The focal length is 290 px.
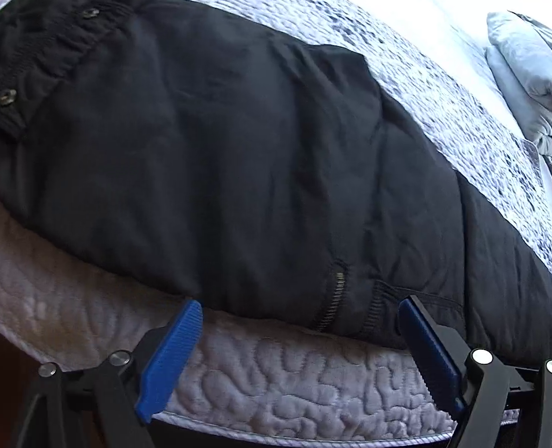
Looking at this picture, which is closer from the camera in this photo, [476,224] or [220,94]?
[220,94]

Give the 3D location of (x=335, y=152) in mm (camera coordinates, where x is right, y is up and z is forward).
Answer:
(45, 56, 214)

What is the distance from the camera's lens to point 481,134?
1.617 feet

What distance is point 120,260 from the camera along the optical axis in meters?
0.14

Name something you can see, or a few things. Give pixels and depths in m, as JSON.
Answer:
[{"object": "bed", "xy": [253, 388], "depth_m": 0.172}]

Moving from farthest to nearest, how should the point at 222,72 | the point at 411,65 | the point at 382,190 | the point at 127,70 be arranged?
the point at 411,65
the point at 382,190
the point at 222,72
the point at 127,70

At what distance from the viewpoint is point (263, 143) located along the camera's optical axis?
0.623ft

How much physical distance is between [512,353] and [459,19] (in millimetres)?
1527

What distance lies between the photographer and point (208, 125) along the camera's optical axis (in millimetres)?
175

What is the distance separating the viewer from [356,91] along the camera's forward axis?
0.24 meters

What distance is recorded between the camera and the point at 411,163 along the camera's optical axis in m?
0.25

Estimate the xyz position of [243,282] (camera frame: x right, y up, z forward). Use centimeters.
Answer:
(-1.9, -3.4, 16.4)

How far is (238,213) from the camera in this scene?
0.569 feet

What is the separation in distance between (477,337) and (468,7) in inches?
67.68

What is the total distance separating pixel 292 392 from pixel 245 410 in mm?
37

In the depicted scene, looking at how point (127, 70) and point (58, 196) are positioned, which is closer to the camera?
point (58, 196)

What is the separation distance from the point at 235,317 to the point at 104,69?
0.19 meters

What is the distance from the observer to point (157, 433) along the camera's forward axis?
0.14 metres
